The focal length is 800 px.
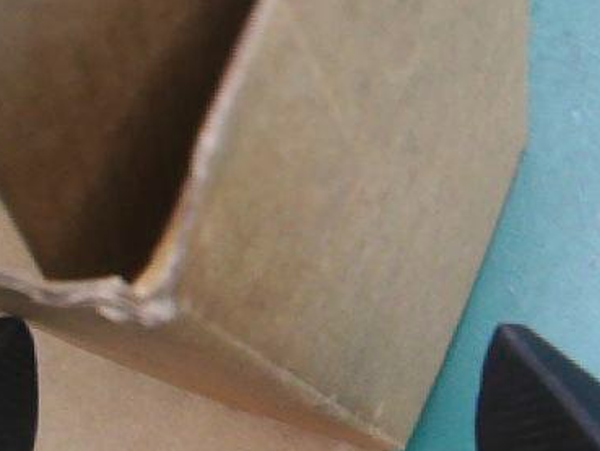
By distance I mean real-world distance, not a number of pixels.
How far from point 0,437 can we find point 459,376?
15.2 centimetres

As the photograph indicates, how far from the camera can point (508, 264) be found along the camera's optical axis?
0.241 m

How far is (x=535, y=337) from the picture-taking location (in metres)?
0.118

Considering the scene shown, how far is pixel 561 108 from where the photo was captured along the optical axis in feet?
0.811

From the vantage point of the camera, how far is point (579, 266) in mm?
236

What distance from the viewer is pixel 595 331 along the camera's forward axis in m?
0.231

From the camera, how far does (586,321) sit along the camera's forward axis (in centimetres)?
23.2

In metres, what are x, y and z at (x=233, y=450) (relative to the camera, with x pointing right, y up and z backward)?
(-0.020, -0.067, -0.247)

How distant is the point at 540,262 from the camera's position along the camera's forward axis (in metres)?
0.239

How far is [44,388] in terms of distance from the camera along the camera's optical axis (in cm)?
26.7

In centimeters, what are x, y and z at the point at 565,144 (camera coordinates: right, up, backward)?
(7.9, 2.5, -24.5)

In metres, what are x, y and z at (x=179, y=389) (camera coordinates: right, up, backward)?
(-0.038, -0.051, -0.255)

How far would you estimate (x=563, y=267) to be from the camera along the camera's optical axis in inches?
9.32
